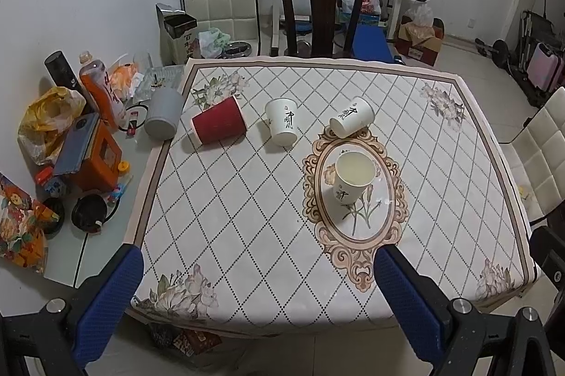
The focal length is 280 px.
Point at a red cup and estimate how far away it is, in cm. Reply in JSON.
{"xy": [220, 122], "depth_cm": 59.5}
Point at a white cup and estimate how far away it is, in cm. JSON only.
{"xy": [355, 116], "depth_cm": 59.0}
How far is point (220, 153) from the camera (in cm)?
62.2
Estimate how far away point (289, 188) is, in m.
0.56
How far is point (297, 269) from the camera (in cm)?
46.2
